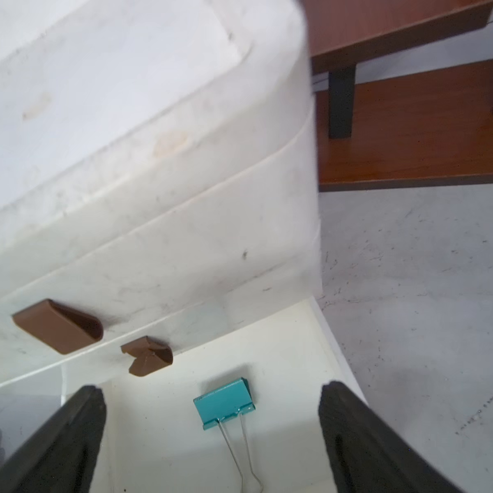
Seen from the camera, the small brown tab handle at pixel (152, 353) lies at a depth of 7.4 inches.
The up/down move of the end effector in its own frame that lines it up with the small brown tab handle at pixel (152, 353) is 2.4 inches down.
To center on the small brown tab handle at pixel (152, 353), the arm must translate left.
